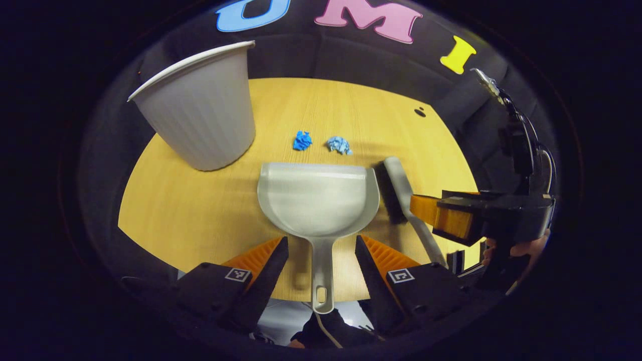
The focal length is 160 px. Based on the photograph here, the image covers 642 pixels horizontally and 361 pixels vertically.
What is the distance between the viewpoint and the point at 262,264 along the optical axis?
9.3cm

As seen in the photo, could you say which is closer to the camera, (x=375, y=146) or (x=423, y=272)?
(x=423, y=272)

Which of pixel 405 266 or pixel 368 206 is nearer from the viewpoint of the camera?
pixel 405 266

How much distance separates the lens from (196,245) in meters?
0.21

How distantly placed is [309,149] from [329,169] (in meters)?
0.08

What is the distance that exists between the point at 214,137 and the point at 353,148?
0.912 ft

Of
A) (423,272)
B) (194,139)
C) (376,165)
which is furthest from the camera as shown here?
(376,165)

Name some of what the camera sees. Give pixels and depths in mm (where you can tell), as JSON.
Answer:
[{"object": "wooden desktop", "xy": [190, 210], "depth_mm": 237}, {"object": "garbage bin", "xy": [200, 110]}, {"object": "dustpan", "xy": [318, 198], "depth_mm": 269}, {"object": "small broom", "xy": [401, 195]}]

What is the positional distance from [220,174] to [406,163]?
40.9 centimetres

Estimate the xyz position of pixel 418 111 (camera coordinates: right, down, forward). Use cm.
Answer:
(37.9, -31.9, 48.0)

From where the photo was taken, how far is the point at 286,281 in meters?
0.20

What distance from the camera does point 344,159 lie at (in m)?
0.32

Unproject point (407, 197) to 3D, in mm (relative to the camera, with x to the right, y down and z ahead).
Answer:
(146, 28, 241)

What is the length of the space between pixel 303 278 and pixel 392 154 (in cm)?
34.3

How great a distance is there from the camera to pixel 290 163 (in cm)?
27.8

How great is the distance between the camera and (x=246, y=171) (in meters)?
0.29

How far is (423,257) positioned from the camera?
0.23 meters

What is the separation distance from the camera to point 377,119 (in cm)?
40.8
